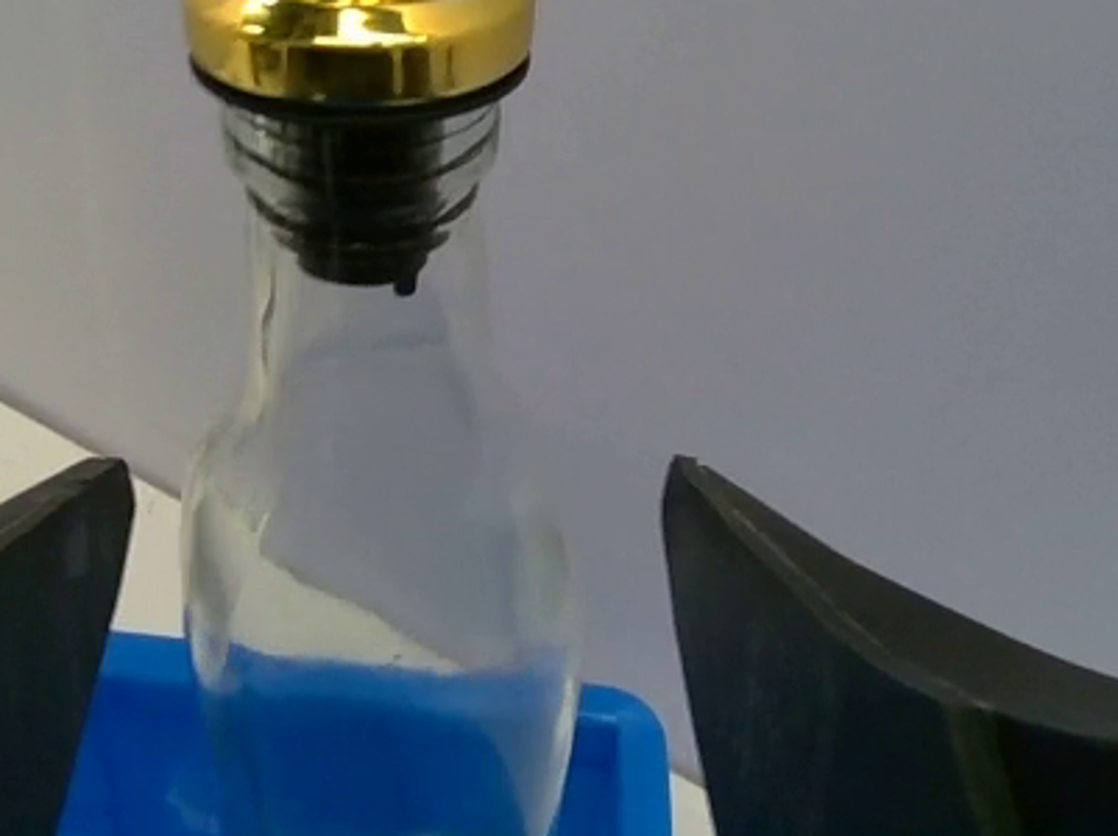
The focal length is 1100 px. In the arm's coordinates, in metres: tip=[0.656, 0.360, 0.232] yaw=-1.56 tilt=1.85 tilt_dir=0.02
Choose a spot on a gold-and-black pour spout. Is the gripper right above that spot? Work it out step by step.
Gold-and-black pour spout: at (361, 26)
Where the gripper would land: (392, 491)
Gap right in the picture ≈ -0.002 m
Gap up in the picture ≈ -0.014 m (measured parallel to the ground, though from here the point appears above the landing spot)
Picture right, in the arm's axes = (cos(yaw), sin(yaw)) = (cos(-1.56), sin(-1.56)) = (0.011, -1.000)
Picture up, in the arm's axes = (-sin(yaw), cos(yaw)) = (1.000, 0.011)
Move = gap right · picture right + gap up · picture up = -0.002 · (0.011, -1.000) + (-0.014) · (1.000, 0.011) = (-0.014, 0.002) m
Goal = tip + move = (0.656, 0.360) + (-0.014, 0.002) = (0.642, 0.362) m
Distance to move = √((-0.014)² + 0.002²) = 0.014 m
Lined up (within 0.02 m)? 0.014 < 0.02, so yes
